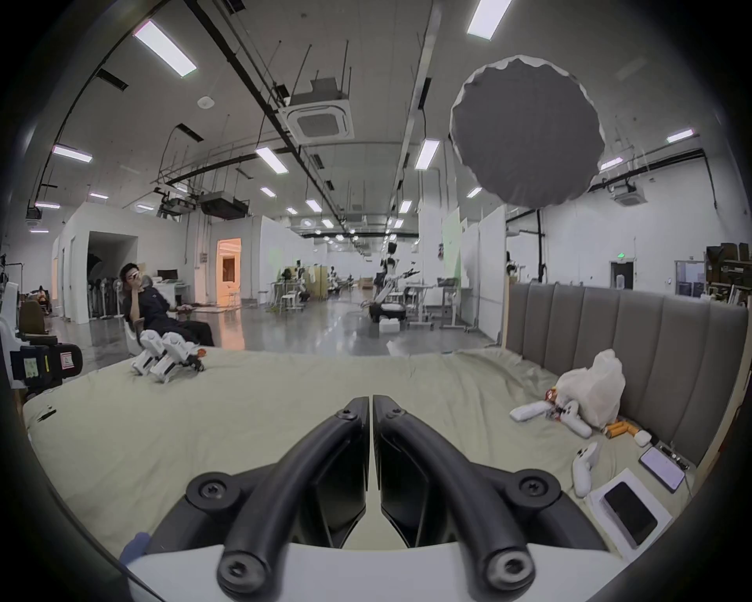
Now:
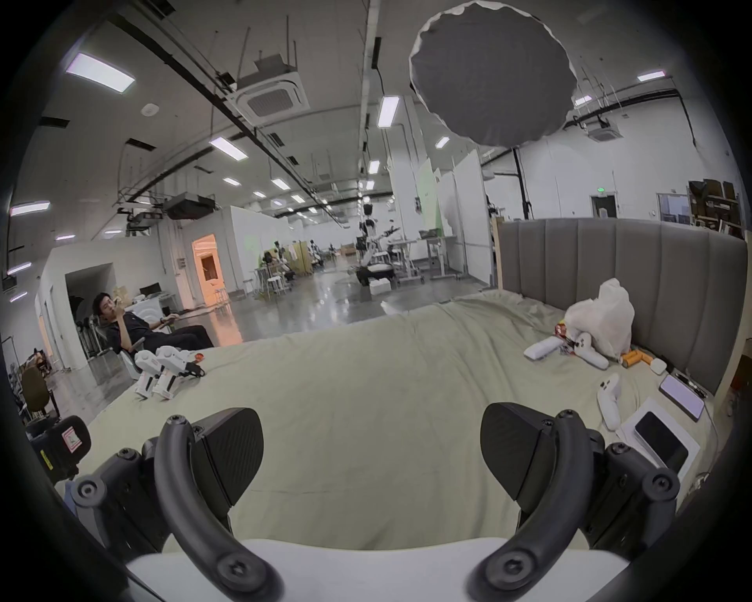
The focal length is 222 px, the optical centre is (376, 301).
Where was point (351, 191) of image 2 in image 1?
[380, 226]
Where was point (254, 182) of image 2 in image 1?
[289, 198]
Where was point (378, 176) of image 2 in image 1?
[408, 216]
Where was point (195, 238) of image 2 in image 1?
[222, 237]
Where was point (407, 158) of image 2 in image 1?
[438, 203]
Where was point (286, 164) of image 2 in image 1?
[322, 188]
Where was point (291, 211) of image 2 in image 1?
[319, 233]
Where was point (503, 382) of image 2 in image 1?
[482, 437]
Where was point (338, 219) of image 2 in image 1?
[362, 251]
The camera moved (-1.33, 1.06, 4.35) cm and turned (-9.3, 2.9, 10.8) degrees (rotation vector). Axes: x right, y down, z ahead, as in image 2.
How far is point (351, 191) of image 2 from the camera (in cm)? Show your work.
Same point in image 1: (380, 226)
Lens distortion: too large to triangulate
Estimated depth: about 713.3 cm
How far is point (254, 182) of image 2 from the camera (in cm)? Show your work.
Same point in image 1: (289, 198)
Lens distortion: too large to triangulate
Estimated depth: about 613.7 cm
